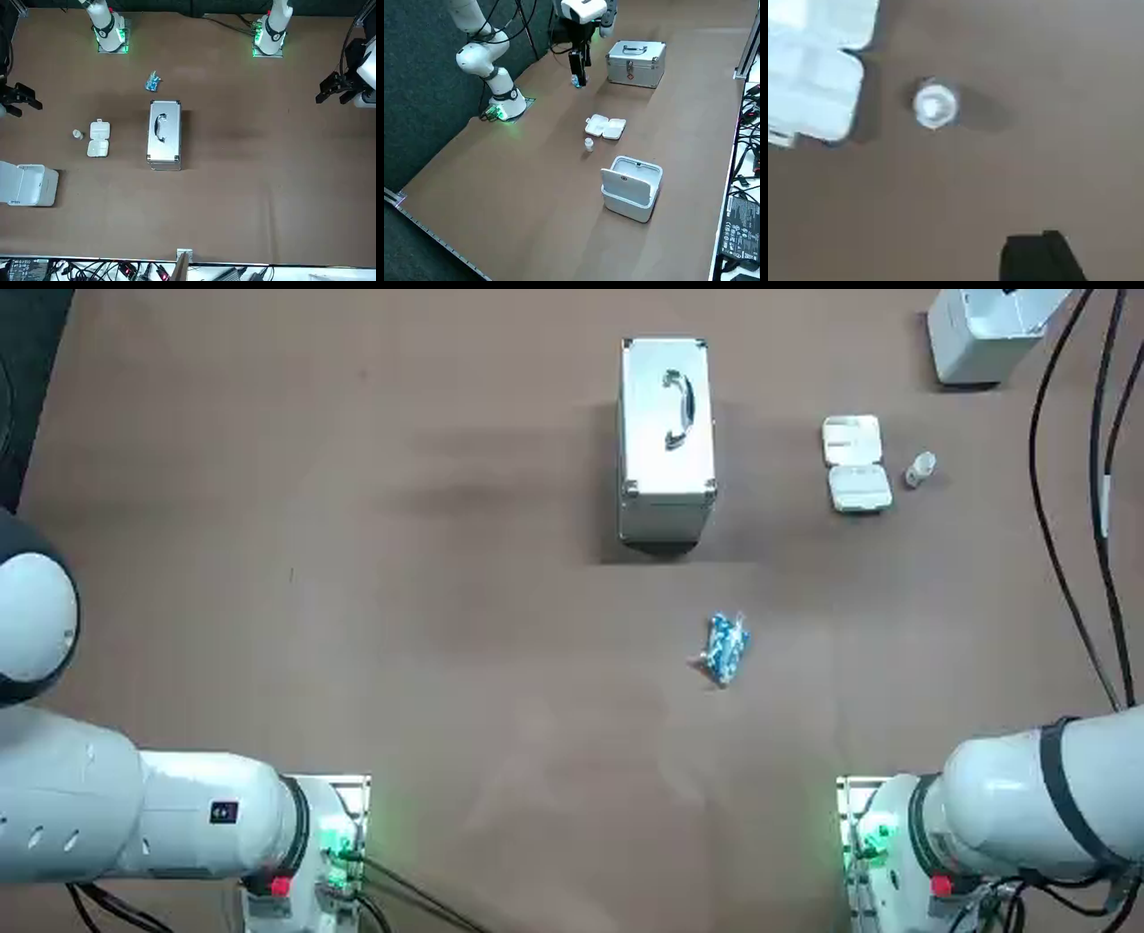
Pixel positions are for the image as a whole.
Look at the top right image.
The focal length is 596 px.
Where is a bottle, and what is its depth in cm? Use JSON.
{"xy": [934, 102], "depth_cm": 46.2}
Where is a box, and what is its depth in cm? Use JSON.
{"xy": [805, 43], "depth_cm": 50.0}
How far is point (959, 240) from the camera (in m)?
0.533
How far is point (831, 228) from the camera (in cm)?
54.4
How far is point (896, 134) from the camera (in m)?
0.521
